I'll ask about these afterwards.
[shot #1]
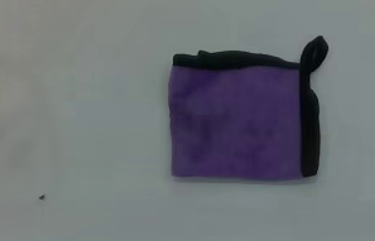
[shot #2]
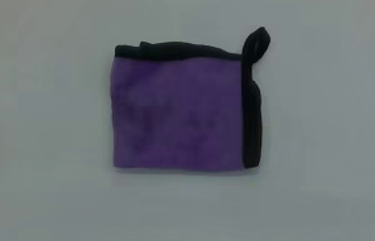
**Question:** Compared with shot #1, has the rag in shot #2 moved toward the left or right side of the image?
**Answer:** Left

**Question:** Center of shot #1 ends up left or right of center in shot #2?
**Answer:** Left

